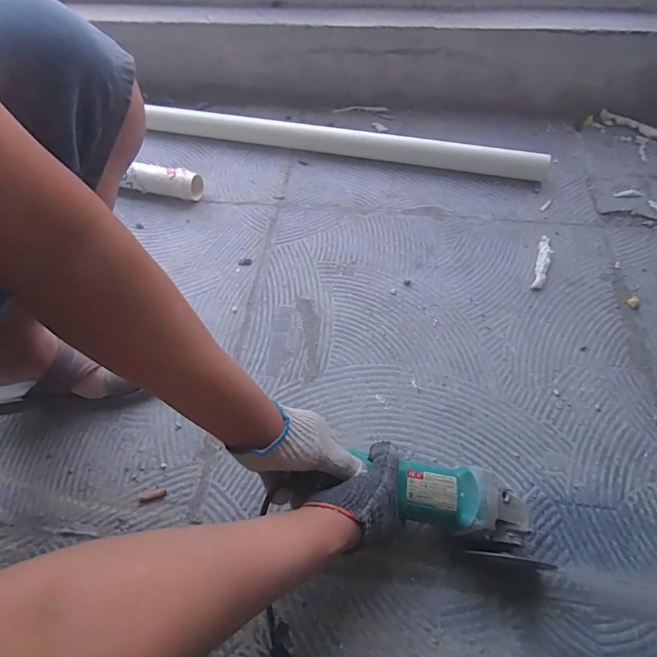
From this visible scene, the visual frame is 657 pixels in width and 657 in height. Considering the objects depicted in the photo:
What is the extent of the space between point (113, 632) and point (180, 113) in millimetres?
980

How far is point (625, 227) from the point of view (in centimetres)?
75.8

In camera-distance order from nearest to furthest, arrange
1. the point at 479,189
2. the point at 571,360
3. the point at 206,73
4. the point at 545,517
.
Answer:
the point at 545,517 → the point at 571,360 → the point at 479,189 → the point at 206,73

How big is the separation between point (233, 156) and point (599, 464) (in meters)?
0.866

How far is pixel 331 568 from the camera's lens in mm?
495

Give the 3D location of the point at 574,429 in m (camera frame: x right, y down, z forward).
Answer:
(0.327, 0.134, 0.567)

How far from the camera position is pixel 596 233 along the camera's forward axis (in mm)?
756

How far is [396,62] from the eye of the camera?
2.968 feet

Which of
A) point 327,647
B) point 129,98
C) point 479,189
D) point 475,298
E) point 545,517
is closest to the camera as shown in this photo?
point 129,98

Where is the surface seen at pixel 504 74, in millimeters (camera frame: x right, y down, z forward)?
(369, -533, 897)

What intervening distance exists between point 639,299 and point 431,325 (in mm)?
329

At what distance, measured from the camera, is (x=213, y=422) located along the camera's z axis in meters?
0.395

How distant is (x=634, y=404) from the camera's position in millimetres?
580

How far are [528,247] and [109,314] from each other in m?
0.676

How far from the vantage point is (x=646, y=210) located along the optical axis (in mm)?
772

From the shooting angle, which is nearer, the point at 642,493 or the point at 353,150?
the point at 642,493

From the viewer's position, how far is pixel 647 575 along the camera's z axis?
0.473m

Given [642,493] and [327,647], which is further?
[642,493]

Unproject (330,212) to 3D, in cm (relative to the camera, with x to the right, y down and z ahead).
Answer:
(0.3, -22.1, 81.6)

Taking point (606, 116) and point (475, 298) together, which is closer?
point (475, 298)

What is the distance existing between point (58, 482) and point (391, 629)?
45.0 centimetres

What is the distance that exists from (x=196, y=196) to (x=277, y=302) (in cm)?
30.2

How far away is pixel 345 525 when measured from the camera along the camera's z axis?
1.268ft
